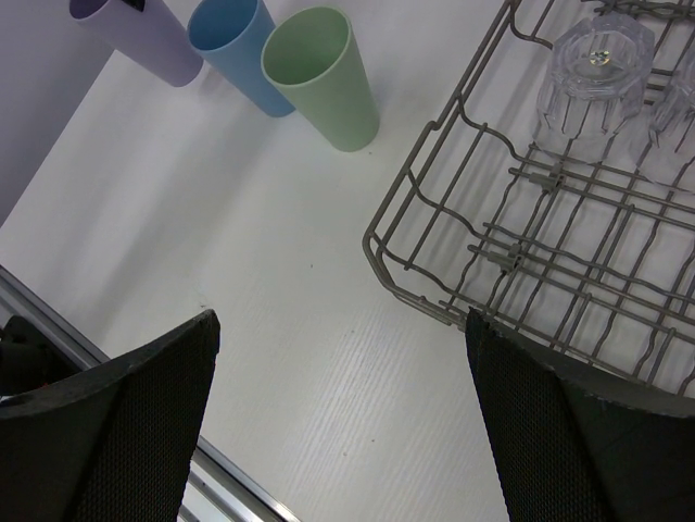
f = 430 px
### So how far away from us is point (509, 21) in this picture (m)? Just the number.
0.377

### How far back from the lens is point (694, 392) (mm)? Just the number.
295

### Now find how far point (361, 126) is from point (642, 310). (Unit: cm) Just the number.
29.5

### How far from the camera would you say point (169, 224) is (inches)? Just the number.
21.0

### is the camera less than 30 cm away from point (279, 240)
No.

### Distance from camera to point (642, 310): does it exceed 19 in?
No.

